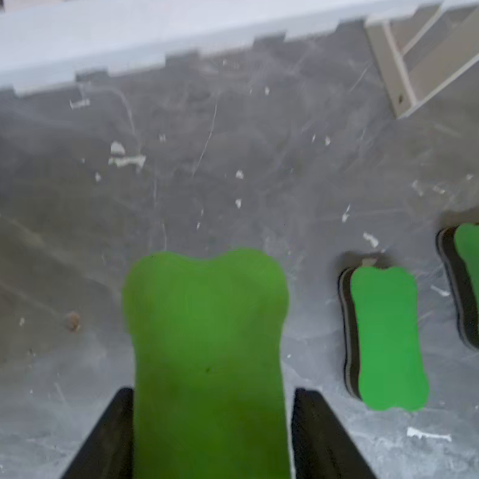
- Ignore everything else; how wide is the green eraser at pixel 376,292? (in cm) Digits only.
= 4.0
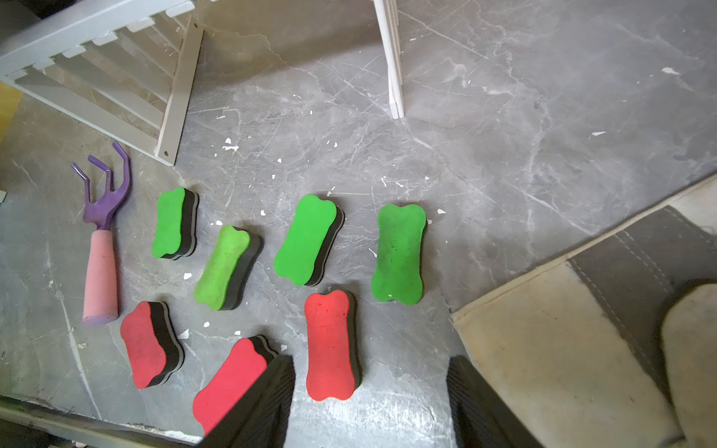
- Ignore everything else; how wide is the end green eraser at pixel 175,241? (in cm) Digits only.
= 4.1
